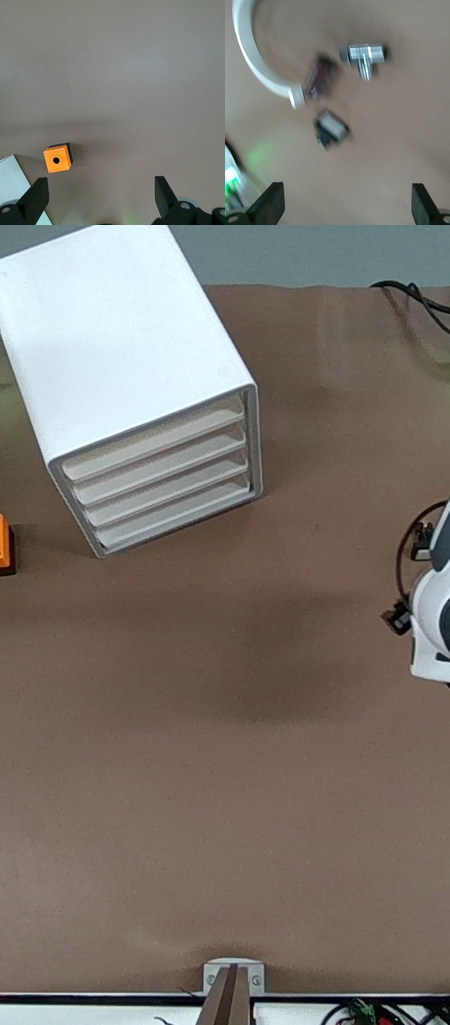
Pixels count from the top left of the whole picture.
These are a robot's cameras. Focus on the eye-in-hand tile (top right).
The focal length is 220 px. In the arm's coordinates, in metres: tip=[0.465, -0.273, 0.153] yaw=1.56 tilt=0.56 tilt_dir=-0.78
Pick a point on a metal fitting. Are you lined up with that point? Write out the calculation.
Metal fitting: pixel (362, 57)
Spot straight below the gripper: (401, 107)
Gap right in the image ≈ -0.047 m
Gap up in the image ≈ 0.068 m
Image right, in the arm's axes = (cos(yaw), sin(yaw)) = (cos(1.56), sin(1.56)) = (0.011, 1.000)
Image up, in the arm's axes = (-sin(yaw), cos(yaw)) = (-1.000, 0.011)
Move = gap right × image right + gap up × image up = -0.047 × (0.011, 1.000) + 0.068 × (-1.000, 0.011) = (-0.069, -0.046) m
Target = tip + move = (0.465, -0.273) + (-0.069, -0.046) = (0.396, -0.319) m
Distance to move = √((-0.069)² + (-0.046)²) = 0.083 m
Lined up (within 0.02 m)? 0.083 ≥ 0.02, so no
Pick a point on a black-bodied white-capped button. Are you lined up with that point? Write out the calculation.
Black-bodied white-capped button: pixel (331, 127)
Spot straight below the gripper: (401, 107)
Gap right in the image ≈ -0.101 m
Gap up in the image ≈ -0.041 m
Image right, in the arm's axes = (cos(yaw), sin(yaw)) = (cos(1.56), sin(1.56)) = (0.011, 1.000)
Image up, in the arm's axes = (-sin(yaw), cos(yaw)) = (-1.000, 0.011)
Move = gap right × image right + gap up × image up = -0.101 × (0.011, 1.000) + (-0.041) × (-1.000, 0.011) = (0.040, -0.101) m
Target = tip + move = (0.465, -0.273) + (0.040, -0.101) = (0.505, -0.374) m
Distance to move = √(0.040² + (-0.101)²) = 0.109 m
Lined up (within 0.02 m)? 0.109 ≥ 0.02, so no
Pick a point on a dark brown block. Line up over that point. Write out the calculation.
Dark brown block: pixel (318, 79)
Spot straight below the gripper: (401, 107)
Gap right in the image ≈ -0.113 m
Gap up in the image ≈ 0.034 m
Image right, in the arm's axes = (cos(yaw), sin(yaw)) = (cos(1.56), sin(1.56)) = (0.011, 1.000)
Image up, in the arm's axes = (-sin(yaw), cos(yaw)) = (-1.000, 0.011)
Move = gap right × image right + gap up × image up = -0.113 × (0.011, 1.000) + 0.034 × (-1.000, 0.011) = (-0.035, -0.113) m
Target = tip + move = (0.465, -0.273) + (-0.035, -0.113) = (0.430, -0.386) m
Distance to move = √((-0.035)² + (-0.113)²) = 0.118 m
Lined up before moving (within 0.02 m)? 0.118 ≥ 0.02, so no
